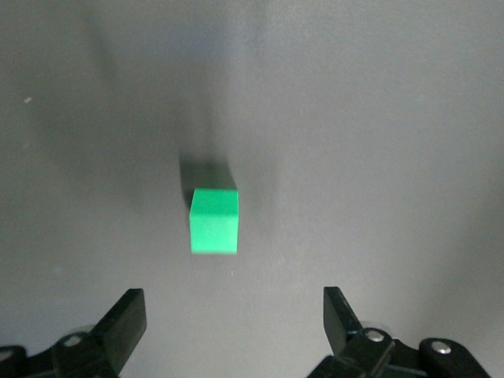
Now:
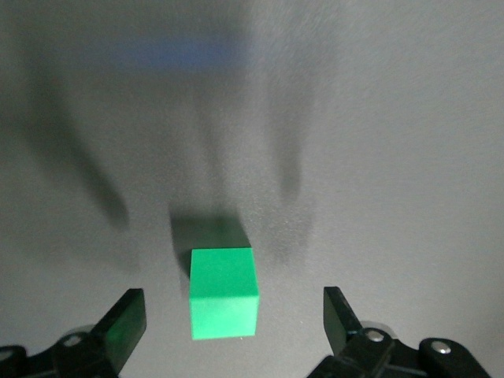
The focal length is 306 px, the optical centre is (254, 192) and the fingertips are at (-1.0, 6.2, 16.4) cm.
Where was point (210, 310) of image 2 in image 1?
[205, 226]
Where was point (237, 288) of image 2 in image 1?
[224, 211]
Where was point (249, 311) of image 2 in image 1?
[232, 229]
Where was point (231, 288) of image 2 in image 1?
[220, 211]
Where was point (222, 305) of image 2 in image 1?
[213, 222]
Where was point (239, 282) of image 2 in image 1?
[227, 208]
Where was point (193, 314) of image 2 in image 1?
[192, 229]
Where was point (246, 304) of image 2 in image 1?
[230, 222]
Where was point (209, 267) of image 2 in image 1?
[206, 202]
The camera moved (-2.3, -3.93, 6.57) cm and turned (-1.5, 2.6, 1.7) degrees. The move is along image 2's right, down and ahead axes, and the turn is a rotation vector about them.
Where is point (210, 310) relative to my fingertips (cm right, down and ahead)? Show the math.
In image 1: (205, 226)
Lens distortion: small
Corrected for the turn = (205, 226) rotated by (1.5, -2.6, -1.7) degrees = (192, 220)
Shift in y = 220 - 310 = -90 px
Pixels from centre = 220 - 192 = 28 px
Depth = (focal length * move down - pixels from centre * move ahead) / shift = (306 * (-3.93) - 28 * 6.57) / (-90) = (-1202.58 - 183.96) / (-90) = -1386.54 / (-90) = 15.4 cm
Right of the camera = (x - centre x) * depth / focal length = (210 - 254) * 15.4 / 306 = -2.2 cm
Down from the camera = (y - centre y) * depth / focal length = (310 - 192) * 15.4 / 306 = 5.9 cm
Offset = (right, down, depth) - fingertips = (-2.2, 5.9, 15.4) - (-1.0, 6.2, 16.4) = (-1.2, -0.3, -1.0) cm
Would closing now pinch that exact spot? yes
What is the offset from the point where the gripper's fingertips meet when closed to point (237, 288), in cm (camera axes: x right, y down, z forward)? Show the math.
In image 1: (224, 211)
Lens distortion: small
Corrected for the turn = (224, 211) rotated by (1.5, -2.6, -1.7) degrees = (210, 204)
Shift in y = 204 - 288 = -84 px
Pixels from centre = 204 - 192 = 12 px
Depth = (focal length * move down - pixels from centre * move ahead) / shift = (306 * (-3.93) - 12 * 6.57) / (-84) = (-1202.58 - 78.84) / (-84) = -1281.42 / (-84) = 15.3 cm
Right of the camera = (x - centre x) * depth / focal length = (237 - 254) * 15.3 / 306 = -0.9 cm
Down from the camera = (y - centre y) * depth / focal length = (288 - 192) * 15.3 / 306 = 4.8 cm
Offset = (right, down, depth) - fingertips = (-0.9, 4.8, 15.3) - (-1.0, 6.2, 16.4) = (0.1, -1.4, -1.1) cm
Would closing now pinch that exact spot? maybe
